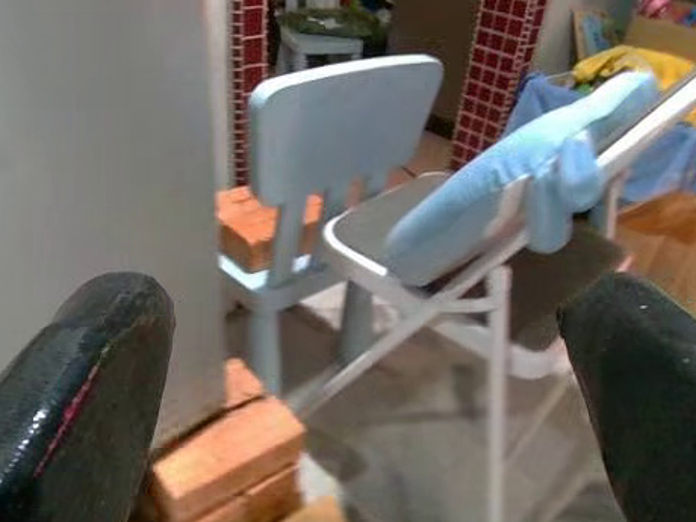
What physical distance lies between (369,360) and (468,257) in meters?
0.26

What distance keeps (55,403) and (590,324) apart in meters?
0.08

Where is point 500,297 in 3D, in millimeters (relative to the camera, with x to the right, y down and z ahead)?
(181, 44, 736)

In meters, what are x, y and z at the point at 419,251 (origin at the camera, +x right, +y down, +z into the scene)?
(0.086, -0.010, 0.741)

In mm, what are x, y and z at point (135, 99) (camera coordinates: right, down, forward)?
(-206, -156, 585)

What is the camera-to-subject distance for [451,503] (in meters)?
1.02

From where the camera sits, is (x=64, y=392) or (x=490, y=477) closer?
(x=64, y=392)

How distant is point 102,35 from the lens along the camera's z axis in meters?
0.54

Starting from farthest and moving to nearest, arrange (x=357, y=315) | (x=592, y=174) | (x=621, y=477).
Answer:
(x=357, y=315), (x=592, y=174), (x=621, y=477)

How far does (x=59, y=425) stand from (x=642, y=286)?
84 millimetres

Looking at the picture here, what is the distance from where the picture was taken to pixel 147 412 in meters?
0.09

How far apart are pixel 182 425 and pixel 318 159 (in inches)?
16.69

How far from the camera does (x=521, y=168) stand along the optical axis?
0.64m

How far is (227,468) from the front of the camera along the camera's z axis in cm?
81.0

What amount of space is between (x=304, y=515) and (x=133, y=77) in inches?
25.54

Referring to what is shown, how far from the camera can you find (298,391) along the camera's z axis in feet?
3.92

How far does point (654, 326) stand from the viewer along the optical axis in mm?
82

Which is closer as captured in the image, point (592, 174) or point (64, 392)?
point (64, 392)

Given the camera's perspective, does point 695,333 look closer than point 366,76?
Yes

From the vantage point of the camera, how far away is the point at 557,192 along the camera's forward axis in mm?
631

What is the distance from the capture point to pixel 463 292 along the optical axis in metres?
0.77

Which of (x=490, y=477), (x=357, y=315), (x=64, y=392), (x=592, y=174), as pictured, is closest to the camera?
(x=64, y=392)

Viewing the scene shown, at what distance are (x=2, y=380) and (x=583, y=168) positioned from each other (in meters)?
0.62
